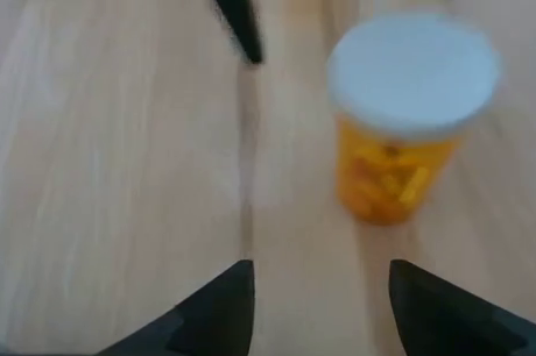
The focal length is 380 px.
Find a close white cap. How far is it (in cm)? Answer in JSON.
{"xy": [415, 69], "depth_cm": 10.3}
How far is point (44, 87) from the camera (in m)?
0.209
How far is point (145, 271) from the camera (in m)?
0.153
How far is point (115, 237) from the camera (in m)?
0.161
